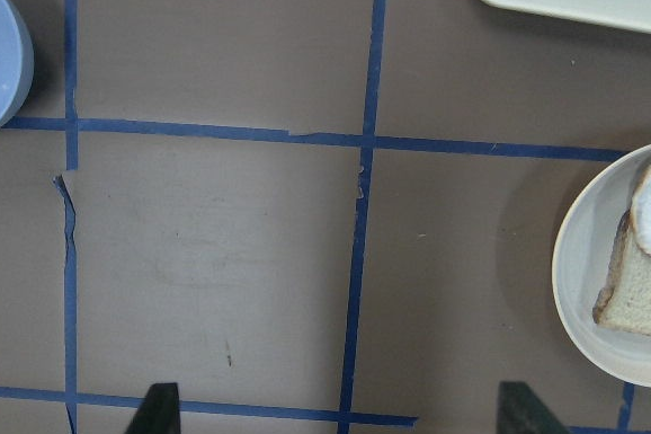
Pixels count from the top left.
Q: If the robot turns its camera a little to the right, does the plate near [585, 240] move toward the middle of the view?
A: yes
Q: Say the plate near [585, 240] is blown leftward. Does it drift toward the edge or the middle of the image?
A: the middle
